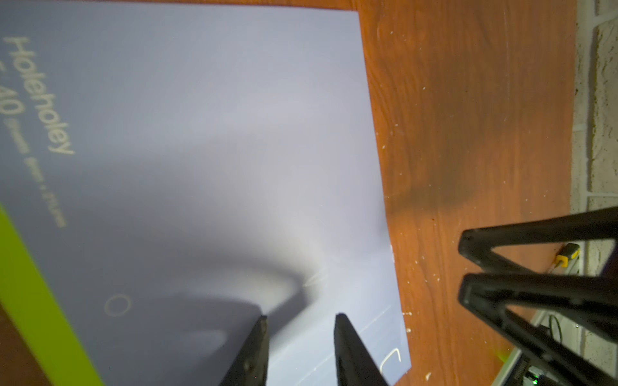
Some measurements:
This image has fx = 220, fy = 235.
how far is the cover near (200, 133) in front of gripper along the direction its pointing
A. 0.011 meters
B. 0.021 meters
B. 0.021 meters
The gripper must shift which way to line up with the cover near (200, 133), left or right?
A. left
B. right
A. left
